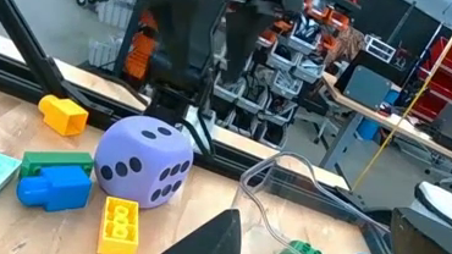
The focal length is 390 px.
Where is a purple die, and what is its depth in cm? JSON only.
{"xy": [143, 152], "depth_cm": 41.3}
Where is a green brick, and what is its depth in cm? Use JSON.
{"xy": [37, 160], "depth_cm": 38.4}
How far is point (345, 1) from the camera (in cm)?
207.7
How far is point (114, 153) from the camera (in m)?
0.420
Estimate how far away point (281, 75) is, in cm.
217.1
